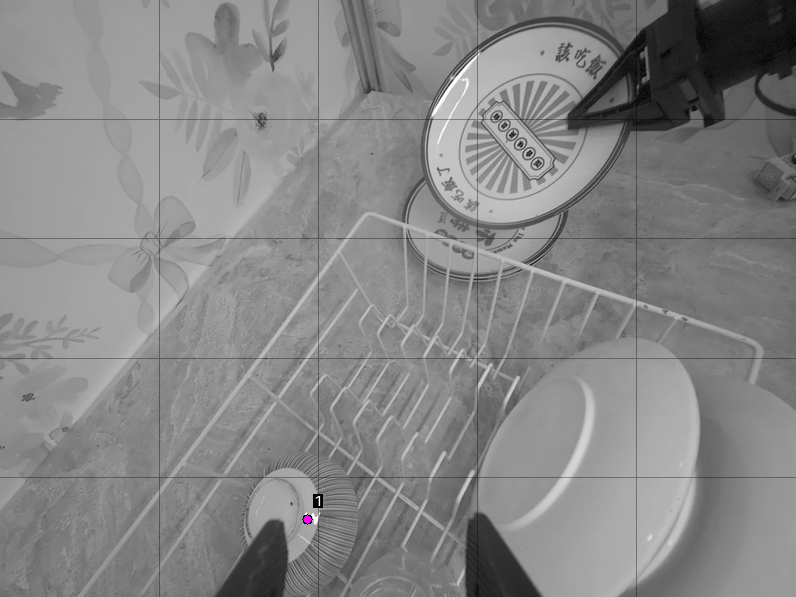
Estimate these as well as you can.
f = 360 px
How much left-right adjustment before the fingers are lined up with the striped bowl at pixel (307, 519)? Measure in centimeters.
left by 4.8 cm
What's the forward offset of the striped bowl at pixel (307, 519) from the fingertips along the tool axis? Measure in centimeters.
14.0 cm
